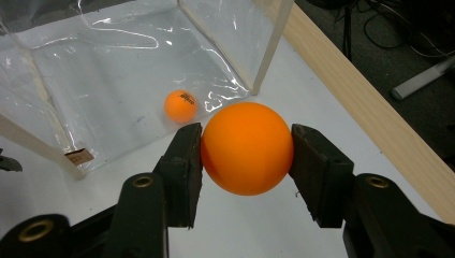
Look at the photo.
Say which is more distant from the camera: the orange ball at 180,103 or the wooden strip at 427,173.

the wooden strip

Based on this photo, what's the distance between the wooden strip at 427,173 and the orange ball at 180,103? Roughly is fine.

~15 in

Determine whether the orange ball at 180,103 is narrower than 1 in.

no

